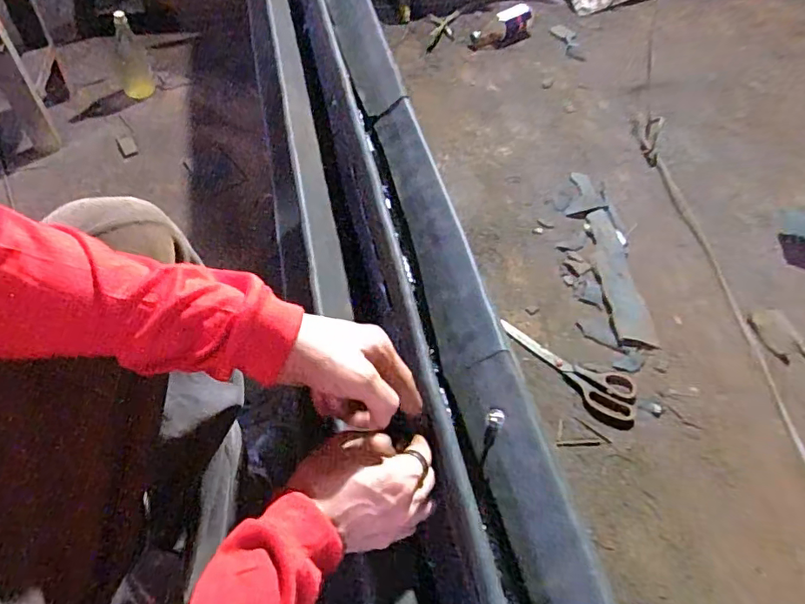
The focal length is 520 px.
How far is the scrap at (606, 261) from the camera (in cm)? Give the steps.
Opposite edges: (572, 172), (644, 348)
Physical span ≈ 33.2 cm
Apparent span = √((644 − 572)² + (348 − 172)²) = 190 px
Depth = focal length × physical span ÷ apparent span = 520 × 33.2 ÷ 190 = 90.9 cm
